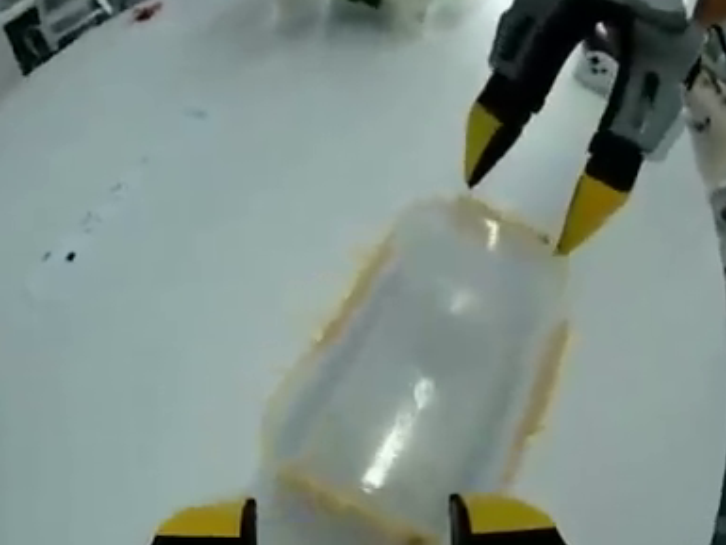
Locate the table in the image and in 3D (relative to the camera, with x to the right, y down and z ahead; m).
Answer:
[82,291], at (-0.225, 0.009, 0.264)

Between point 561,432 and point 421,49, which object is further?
point 421,49

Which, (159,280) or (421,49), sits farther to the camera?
(421,49)

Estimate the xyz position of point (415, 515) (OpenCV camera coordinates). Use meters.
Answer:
(0.031, 0.136, 0.194)

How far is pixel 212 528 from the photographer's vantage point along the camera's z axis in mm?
76

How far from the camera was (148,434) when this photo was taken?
209mm

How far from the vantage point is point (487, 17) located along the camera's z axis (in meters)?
0.613

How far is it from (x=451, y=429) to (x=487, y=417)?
2.5 cm

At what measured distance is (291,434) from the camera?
21.8cm

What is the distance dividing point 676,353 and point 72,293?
0.504 meters

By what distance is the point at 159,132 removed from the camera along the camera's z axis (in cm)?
37.5

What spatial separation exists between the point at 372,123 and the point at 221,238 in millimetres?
192

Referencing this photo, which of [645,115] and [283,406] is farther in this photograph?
[283,406]

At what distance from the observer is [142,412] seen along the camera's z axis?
0.217 meters

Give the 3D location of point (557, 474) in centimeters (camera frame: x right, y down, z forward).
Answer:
(12.5, 12.4, 20.8)

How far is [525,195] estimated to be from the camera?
0.339m

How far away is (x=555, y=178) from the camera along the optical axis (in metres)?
0.358

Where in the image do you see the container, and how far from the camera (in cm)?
(421,378), 24.1 cm

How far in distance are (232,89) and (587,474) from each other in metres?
0.504
